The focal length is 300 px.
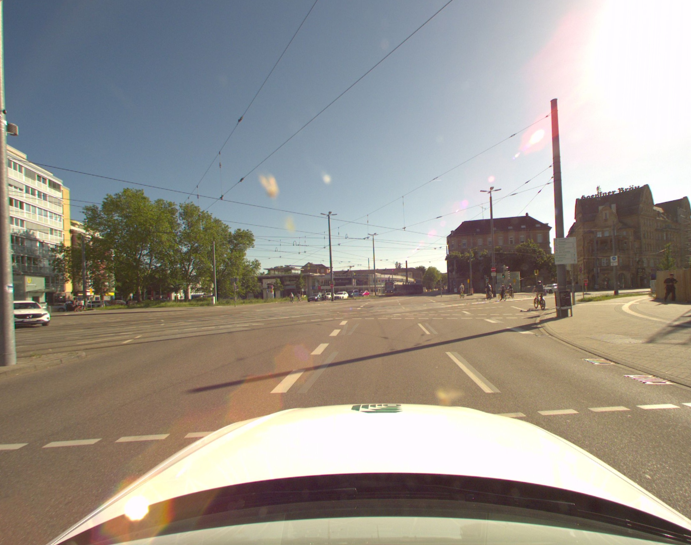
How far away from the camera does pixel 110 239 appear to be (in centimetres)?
5333

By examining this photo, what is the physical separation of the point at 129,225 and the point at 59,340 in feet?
151

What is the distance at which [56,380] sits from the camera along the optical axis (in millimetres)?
6162

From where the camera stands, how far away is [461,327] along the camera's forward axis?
38.5 feet

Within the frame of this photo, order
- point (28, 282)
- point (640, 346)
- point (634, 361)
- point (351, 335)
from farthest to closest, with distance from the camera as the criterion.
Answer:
point (28, 282) > point (351, 335) > point (640, 346) > point (634, 361)

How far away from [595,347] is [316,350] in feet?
23.9

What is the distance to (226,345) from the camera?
936 cm

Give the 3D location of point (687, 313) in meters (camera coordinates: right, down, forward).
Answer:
(13.96, 1.65, 11.09)

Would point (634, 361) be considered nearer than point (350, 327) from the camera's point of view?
Yes

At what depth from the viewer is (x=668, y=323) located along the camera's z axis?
9.30m

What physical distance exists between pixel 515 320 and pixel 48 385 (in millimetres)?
15099

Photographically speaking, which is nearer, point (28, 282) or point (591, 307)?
point (591, 307)

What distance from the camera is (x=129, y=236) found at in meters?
51.0

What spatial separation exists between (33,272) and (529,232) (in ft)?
322

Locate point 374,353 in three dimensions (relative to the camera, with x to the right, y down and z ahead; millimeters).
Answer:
(783, 2041, 7611)

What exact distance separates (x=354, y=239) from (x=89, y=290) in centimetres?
4119

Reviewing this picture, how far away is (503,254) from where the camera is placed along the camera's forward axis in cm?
6884

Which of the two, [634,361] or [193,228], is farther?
[193,228]

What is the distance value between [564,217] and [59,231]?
74.8 m

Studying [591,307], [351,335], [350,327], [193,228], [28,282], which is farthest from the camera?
[193,228]

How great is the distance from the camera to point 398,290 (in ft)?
238

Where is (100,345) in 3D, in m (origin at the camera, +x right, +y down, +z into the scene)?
(-7.63, 2.32, 10.22)

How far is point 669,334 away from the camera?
25.4 ft
